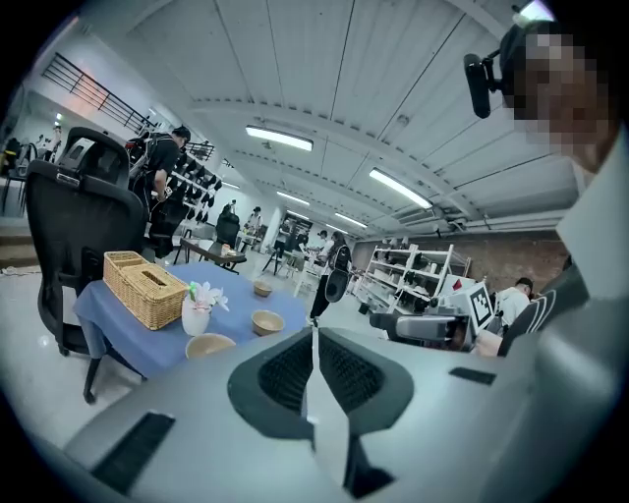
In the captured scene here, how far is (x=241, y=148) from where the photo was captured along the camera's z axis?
327.2 cm

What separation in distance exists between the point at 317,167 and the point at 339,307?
336.1 centimetres

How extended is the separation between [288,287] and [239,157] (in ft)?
12.678

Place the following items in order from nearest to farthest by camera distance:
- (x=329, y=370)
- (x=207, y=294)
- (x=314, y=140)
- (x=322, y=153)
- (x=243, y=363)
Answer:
1. (x=243, y=363)
2. (x=329, y=370)
3. (x=207, y=294)
4. (x=314, y=140)
5. (x=322, y=153)

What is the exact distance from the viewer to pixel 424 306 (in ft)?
6.955

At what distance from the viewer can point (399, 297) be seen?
2.687 meters

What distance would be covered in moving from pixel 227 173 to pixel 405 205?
561.5 centimetres

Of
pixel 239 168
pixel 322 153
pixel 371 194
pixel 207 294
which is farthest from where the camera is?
pixel 239 168

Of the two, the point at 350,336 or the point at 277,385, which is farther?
the point at 350,336

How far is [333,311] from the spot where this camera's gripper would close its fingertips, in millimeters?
3188

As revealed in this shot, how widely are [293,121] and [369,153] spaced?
4.241ft

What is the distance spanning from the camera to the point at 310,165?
3.194 m

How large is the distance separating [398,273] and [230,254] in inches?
144.42

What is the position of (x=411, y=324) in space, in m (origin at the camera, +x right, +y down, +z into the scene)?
(0.120, 0.085, 0.149)

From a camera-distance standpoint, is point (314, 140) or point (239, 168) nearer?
point (314, 140)

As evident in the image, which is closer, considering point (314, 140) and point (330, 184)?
point (314, 140)

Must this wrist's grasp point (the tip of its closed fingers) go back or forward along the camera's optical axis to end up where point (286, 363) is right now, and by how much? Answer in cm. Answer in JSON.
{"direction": "back", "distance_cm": 4.3}

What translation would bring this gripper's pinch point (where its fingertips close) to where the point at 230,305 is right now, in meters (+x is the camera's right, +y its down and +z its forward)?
(-0.334, 0.151, 0.426)

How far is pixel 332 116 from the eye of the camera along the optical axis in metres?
1.628

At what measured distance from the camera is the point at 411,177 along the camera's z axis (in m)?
2.162

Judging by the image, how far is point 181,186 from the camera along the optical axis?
2036mm

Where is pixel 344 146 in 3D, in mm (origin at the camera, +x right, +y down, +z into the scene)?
(554, -1824, 2166)

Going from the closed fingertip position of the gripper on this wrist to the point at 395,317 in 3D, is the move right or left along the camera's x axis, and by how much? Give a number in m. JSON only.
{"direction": "right", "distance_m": 0.098}

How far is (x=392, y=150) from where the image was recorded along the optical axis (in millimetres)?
1744

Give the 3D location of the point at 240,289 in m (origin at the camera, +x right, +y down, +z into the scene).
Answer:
(-0.368, 0.182, 0.711)

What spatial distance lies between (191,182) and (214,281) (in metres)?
2.880

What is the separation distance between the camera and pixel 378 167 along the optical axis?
2.342m
